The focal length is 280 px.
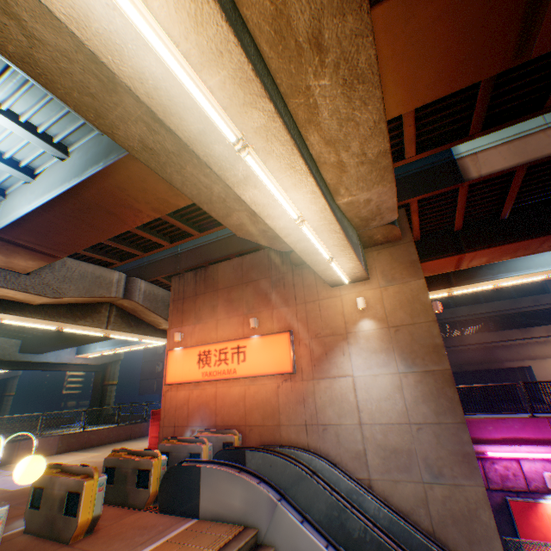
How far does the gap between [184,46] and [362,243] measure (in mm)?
8936

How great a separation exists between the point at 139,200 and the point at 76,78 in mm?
3937

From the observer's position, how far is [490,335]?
28.2m

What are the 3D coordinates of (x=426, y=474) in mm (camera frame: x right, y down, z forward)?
(4396, 5799, 8016)

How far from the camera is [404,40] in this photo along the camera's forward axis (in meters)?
4.48

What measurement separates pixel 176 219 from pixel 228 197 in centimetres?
551

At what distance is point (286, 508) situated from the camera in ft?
18.2

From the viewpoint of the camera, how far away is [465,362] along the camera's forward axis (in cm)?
2870

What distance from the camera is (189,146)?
4371mm

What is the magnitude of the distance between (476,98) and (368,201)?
369cm

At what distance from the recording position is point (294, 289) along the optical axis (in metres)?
11.9

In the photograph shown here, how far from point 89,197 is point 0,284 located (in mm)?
6728

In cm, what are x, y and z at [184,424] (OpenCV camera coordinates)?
(-404, 660, 1224)

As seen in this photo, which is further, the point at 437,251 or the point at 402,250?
the point at 437,251

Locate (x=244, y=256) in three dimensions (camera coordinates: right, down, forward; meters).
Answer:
(-1.52, -0.96, 13.72)

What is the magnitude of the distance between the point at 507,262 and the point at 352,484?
50.8 ft

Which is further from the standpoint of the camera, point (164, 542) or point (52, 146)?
point (52, 146)

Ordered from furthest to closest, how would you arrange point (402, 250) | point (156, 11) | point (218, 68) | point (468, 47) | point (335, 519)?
point (402, 250), point (335, 519), point (468, 47), point (218, 68), point (156, 11)

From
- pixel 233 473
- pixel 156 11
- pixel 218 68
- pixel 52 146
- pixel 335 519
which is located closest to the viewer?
pixel 156 11

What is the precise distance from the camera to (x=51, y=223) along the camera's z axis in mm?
8398

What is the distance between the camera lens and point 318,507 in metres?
6.88

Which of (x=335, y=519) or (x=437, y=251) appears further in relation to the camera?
(x=437, y=251)

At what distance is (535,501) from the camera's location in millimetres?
9625
